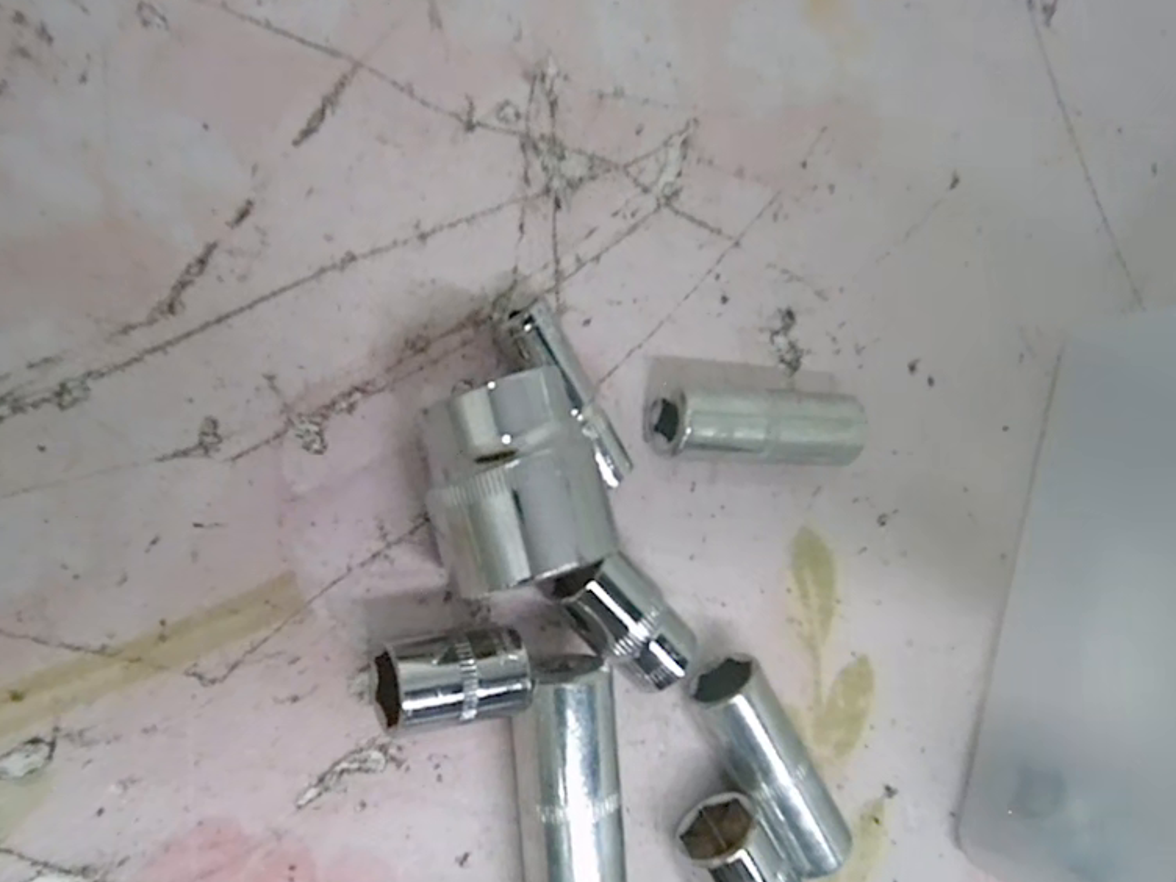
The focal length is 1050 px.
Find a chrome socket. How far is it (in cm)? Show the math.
Location: (737, 707)
Edges: (713, 665), (831, 873)
Span in the image = sqrt((831 - 713)^2 + (873 - 665)^2) = 239 px
True span ≈ 5.0 cm
Depth = focal length * true span / span in the image = 1050 * 5.0 / 239 = 22.0 cm
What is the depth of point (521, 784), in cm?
20.1
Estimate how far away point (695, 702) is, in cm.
22.0
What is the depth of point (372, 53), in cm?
18.9
